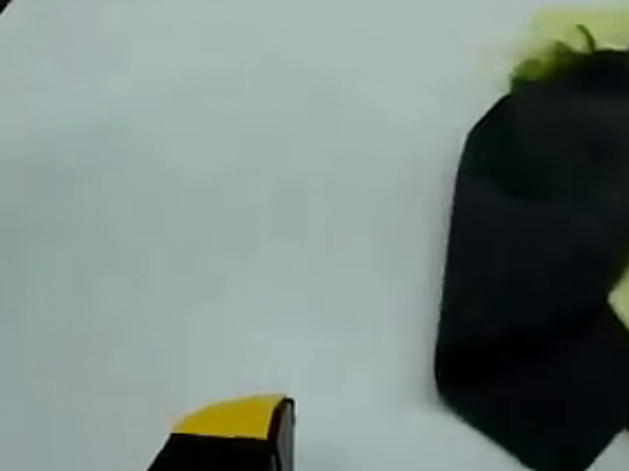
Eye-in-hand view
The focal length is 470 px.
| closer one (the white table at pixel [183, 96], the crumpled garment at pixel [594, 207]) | the crumpled garment |
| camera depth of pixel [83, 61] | 30 cm |
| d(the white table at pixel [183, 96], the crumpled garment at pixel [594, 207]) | 23 cm |
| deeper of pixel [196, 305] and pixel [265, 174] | pixel [265, 174] |
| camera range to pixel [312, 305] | 19 cm |
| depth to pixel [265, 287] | 19 cm |
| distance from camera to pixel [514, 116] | 20 cm |
